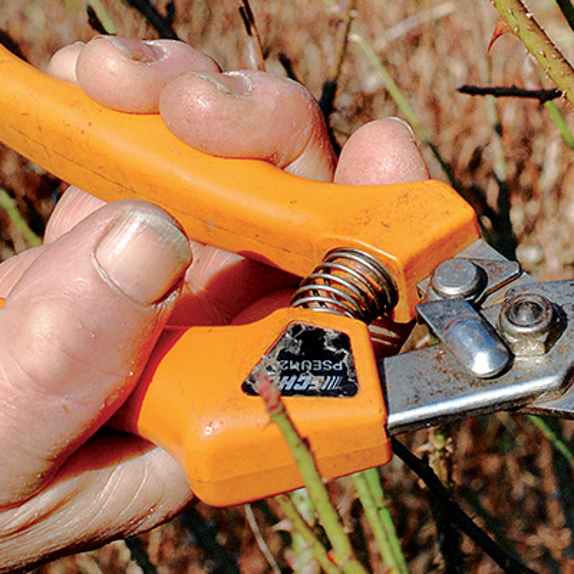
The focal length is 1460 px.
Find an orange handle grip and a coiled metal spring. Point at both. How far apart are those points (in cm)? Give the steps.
Orange handle grip: at (194, 175), depth ≈ 33.3 cm
Coiled metal spring: at (347, 286), depth ≈ 31.5 cm
Offset in the image plane ≈ 4.5 cm
Depth offset = 33.3 - 31.5 = 1.8 cm
Distance = sqrt(offset in the image plane^2 + depth offset^2) = sqrt(4.5^2 + 1.8^2) = 4.8 cm
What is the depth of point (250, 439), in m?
0.279
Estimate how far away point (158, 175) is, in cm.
33.6
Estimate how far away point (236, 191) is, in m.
0.331
